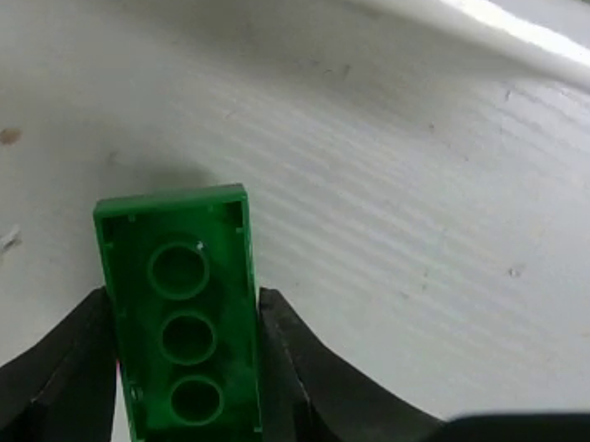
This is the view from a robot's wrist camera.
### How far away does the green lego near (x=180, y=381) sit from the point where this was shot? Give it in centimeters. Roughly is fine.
~14cm

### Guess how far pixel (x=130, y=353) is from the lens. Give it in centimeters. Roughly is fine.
~14cm

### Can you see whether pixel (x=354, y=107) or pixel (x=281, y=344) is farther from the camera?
pixel (x=354, y=107)

